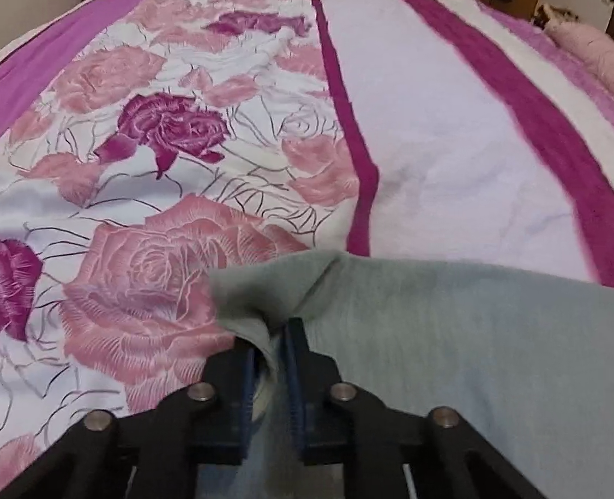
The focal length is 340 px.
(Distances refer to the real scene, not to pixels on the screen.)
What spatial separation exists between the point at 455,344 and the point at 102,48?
39.2cm

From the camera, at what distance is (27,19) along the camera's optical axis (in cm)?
84.8

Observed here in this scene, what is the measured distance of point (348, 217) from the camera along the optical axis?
16.5 centimetres

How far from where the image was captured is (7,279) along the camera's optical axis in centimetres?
11.6

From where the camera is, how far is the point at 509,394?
0.136 m

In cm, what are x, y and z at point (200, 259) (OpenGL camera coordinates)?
(-4.8, -0.5, -14.4)

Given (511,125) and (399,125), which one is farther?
(511,125)

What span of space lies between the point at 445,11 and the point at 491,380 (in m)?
0.782

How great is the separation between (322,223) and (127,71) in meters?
0.221

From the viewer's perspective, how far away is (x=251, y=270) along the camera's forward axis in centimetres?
11.6

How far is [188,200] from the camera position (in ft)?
0.518

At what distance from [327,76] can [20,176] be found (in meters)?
0.244

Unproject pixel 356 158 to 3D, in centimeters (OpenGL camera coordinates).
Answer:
(3.0, 5.4, -19.4)

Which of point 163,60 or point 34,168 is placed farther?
point 163,60

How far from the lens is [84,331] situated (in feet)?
0.384

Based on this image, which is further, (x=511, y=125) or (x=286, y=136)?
(x=511, y=125)

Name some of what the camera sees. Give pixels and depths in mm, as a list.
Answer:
- bed (443,130): 241 mm

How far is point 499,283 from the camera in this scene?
6.69 inches
